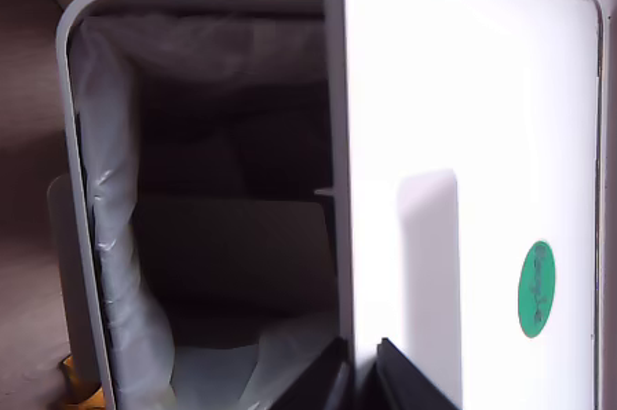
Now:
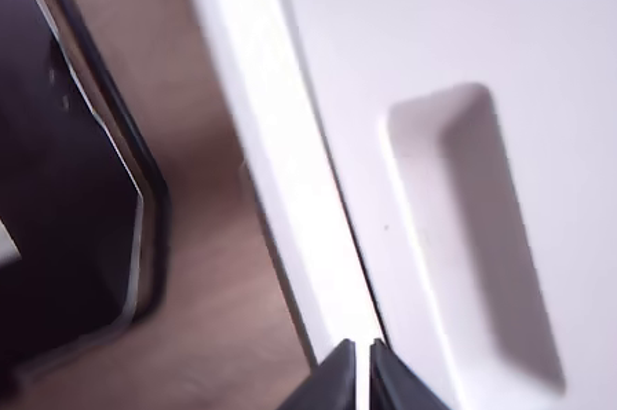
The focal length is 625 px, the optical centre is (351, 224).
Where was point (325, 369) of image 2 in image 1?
on the gripper
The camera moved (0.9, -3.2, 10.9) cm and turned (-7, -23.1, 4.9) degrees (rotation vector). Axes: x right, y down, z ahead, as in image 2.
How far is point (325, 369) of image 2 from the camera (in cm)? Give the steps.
In image 1: it moves with the camera, so can't triangulate
Depth by eye ≈ 11.2 cm
